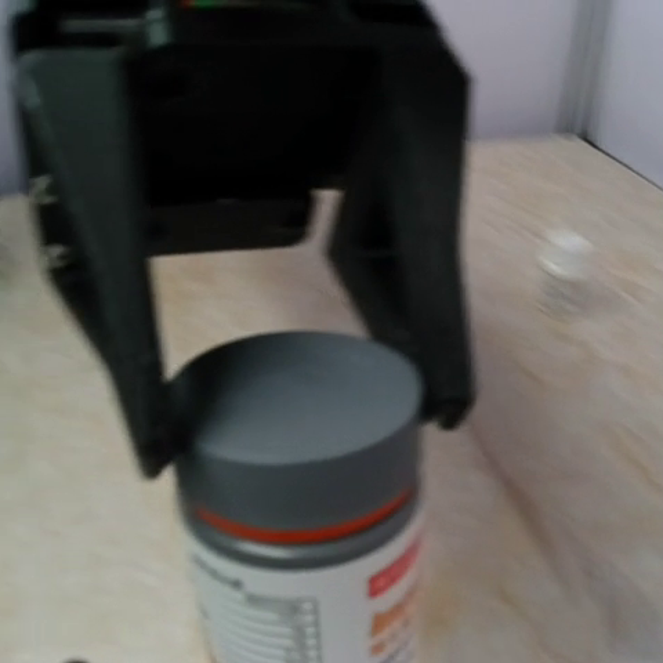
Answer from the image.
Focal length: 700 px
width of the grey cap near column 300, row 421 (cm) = 4.2
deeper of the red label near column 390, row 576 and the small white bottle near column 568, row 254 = small white bottle
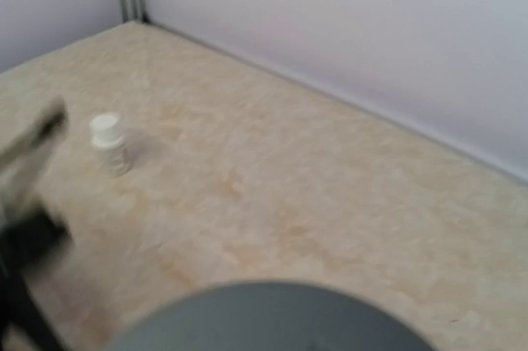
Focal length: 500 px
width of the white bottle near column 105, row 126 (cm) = 3.1
